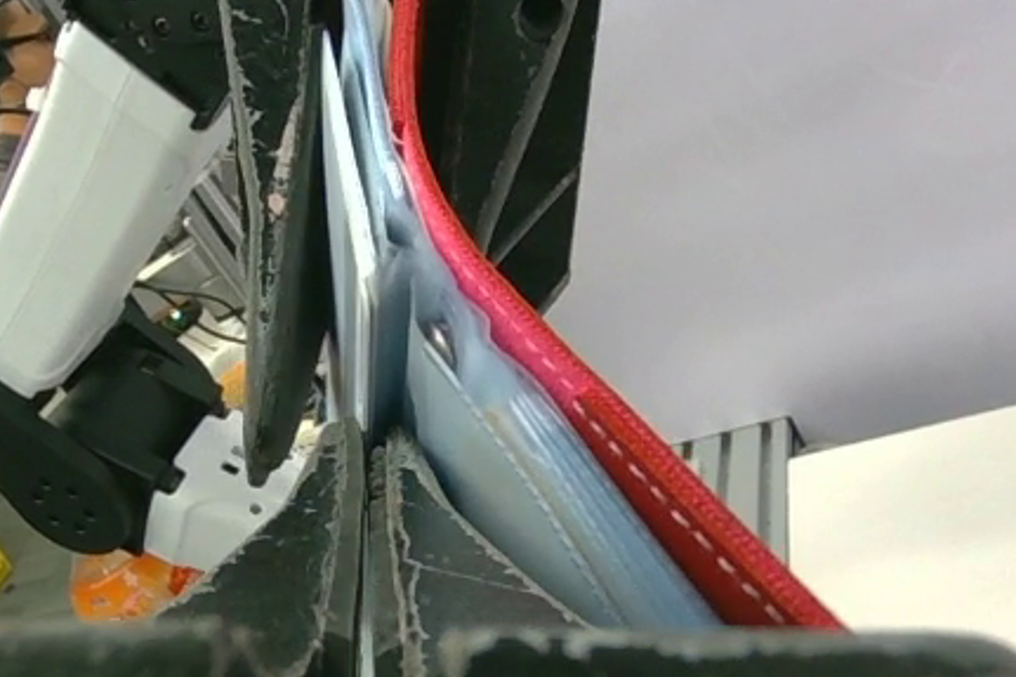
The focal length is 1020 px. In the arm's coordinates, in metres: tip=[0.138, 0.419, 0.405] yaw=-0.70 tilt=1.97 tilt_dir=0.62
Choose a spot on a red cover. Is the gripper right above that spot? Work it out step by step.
Red cover: at (741, 576)
Where the gripper would land: below the image
Offset right in the image ≈ 0.038 m
Offset up in the image ≈ -0.049 m, after correcting for the viewing angle (in raw pixels, the point is above the landing spot)
Image right, in the arm's axes = (cos(yaw), sin(yaw)) = (cos(-0.70), sin(-0.70)) = (0.765, -0.644)
Image up, in the arm's axes = (-sin(yaw), cos(yaw)) = (0.644, 0.765)
Move = offset right · image right + offset up · image up = 0.038 · (0.765, -0.644) + (-0.049) · (0.644, 0.765) = (-0.002, -0.062) m
New position = tip + move = (0.138, 0.419) + (-0.002, -0.062) = (0.136, 0.357) m
Length of the move = √((-0.002)² + (-0.062)²) = 0.062 m
Lined up (within 0.02 m)? 0.062 ≥ 0.02, so no
